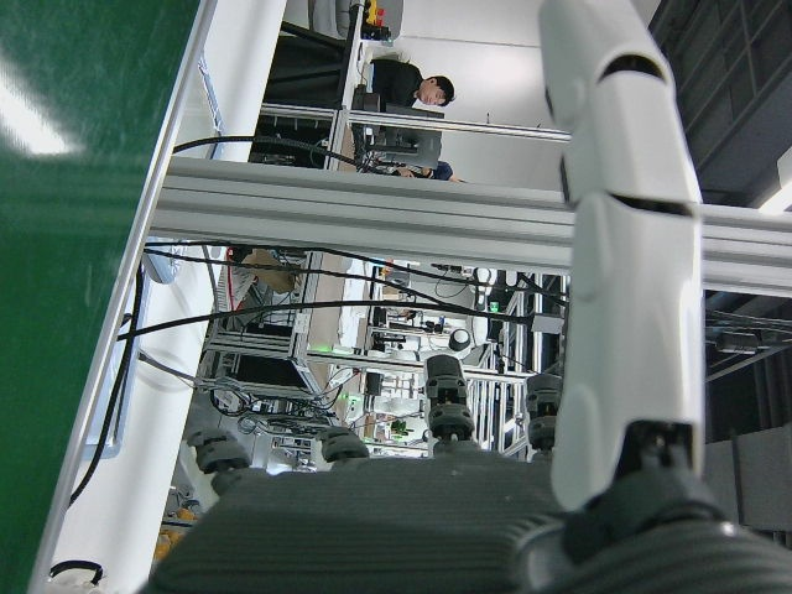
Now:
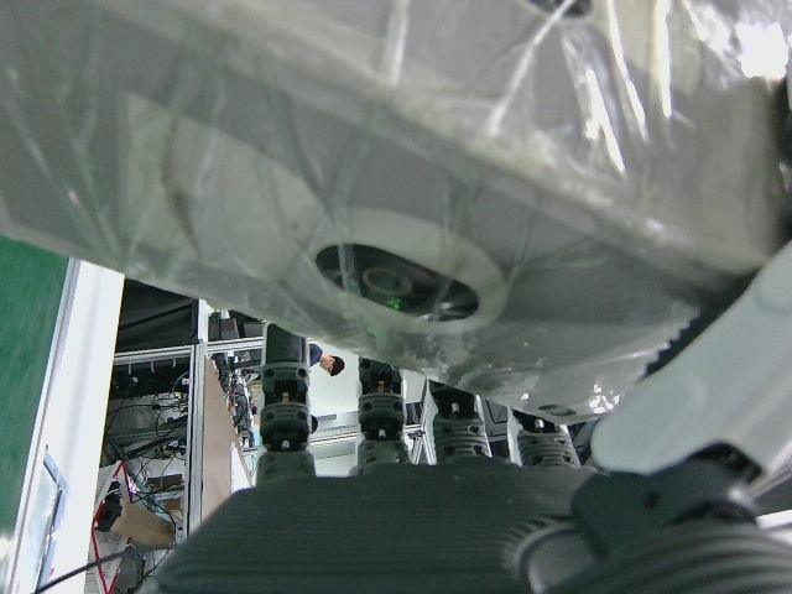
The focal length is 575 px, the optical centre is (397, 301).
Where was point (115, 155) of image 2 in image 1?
out of view
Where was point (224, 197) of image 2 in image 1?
out of view
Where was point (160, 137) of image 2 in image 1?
out of view
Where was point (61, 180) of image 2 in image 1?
out of view
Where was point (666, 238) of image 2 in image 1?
out of view
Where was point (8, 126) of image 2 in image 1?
out of view
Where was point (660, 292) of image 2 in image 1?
out of view
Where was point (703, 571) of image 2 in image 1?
on the gripper
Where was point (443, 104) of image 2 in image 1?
out of view
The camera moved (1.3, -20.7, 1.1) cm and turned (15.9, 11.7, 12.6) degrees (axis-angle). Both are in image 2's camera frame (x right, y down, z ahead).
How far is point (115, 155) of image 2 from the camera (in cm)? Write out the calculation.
In image 1: out of view, so can't triangulate
Estimated depth ≈ 12.3 cm
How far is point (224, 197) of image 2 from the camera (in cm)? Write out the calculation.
In image 1: out of view, so can't triangulate
Estimated depth ≈ 12.9 cm
